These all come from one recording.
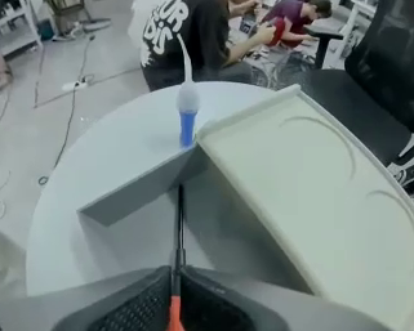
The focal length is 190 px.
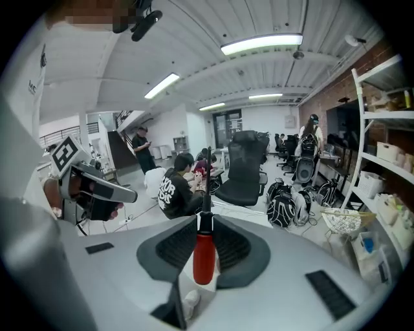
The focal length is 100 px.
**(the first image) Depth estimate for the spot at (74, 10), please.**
About 1.876 metres.

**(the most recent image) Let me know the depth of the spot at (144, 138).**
About 2.019 metres.

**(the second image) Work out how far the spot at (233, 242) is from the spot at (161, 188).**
About 1.114 metres.

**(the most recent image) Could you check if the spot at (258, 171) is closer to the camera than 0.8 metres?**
No.

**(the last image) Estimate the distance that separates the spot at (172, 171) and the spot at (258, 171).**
About 1.059 metres.

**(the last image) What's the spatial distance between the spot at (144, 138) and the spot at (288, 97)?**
About 5.233 metres.

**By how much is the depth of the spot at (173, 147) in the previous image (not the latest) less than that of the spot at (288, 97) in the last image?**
2.468 metres.

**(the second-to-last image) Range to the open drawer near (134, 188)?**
About 0.158 metres.

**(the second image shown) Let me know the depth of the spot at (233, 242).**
About 0.068 metres.

